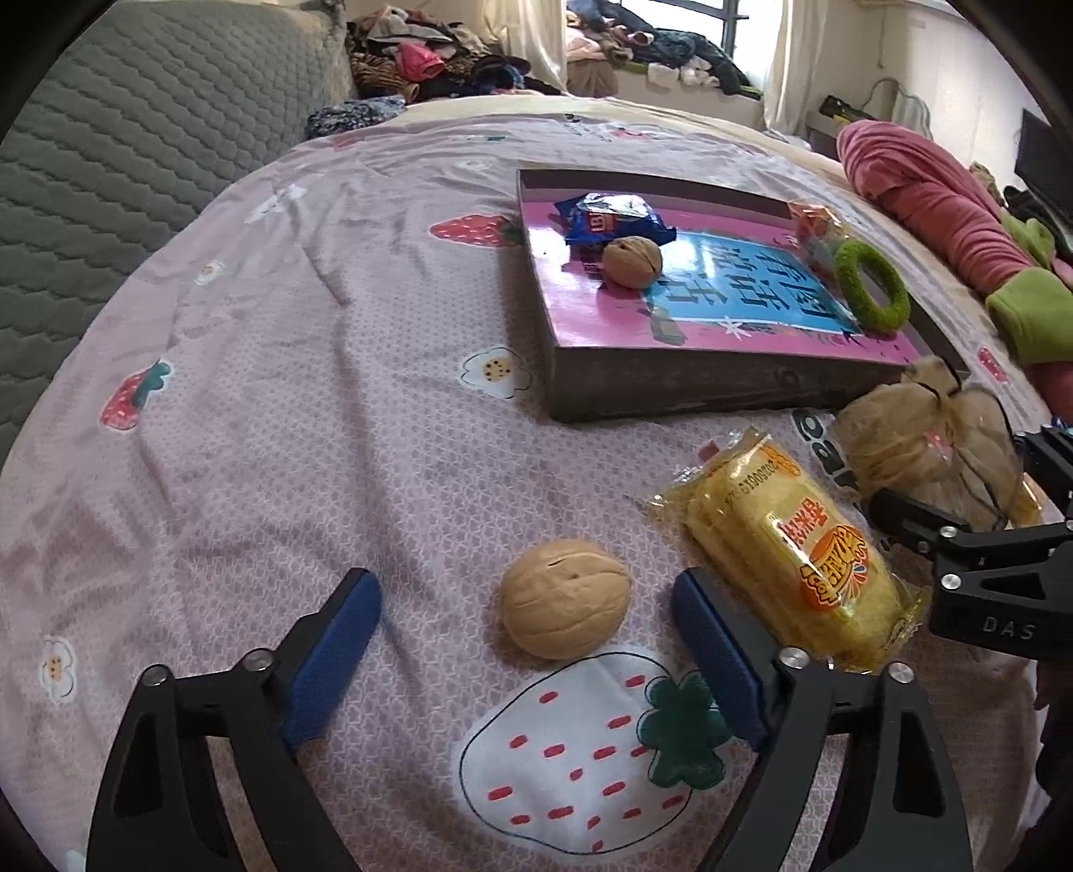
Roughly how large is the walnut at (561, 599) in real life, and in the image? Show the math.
True span ≈ 3.3 cm
Edges: (523, 652), (600, 547)
Apparent span = √((600 − 523)² + (652 − 547)²) = 130 px
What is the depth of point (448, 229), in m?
0.256
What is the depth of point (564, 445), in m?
0.152
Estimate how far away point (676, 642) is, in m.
0.105
